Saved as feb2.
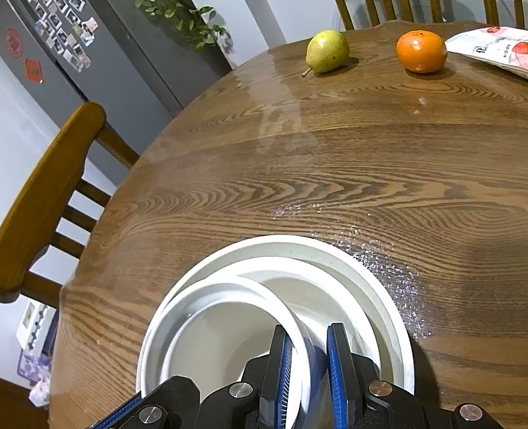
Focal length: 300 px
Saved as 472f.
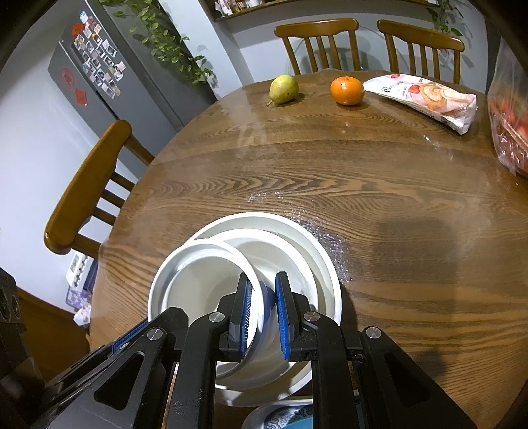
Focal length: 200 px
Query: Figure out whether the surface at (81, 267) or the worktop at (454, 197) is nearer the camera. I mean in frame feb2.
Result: the worktop at (454, 197)
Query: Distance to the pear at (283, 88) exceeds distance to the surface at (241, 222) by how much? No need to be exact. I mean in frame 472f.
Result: 167 mm
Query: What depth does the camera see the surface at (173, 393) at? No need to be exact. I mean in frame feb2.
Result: 99 mm
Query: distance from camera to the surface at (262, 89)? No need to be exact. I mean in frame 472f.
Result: 445 mm
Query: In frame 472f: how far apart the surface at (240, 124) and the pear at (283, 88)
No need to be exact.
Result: 114 mm
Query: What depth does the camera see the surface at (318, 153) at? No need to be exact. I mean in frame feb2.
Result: 272 mm
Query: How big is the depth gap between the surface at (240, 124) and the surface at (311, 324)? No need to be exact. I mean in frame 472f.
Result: 294 mm
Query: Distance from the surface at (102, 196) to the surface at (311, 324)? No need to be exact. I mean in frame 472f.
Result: 580 mm
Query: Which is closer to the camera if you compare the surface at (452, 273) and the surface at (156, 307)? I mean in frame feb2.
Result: the surface at (452, 273)
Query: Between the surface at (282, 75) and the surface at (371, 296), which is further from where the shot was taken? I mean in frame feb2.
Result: the surface at (282, 75)
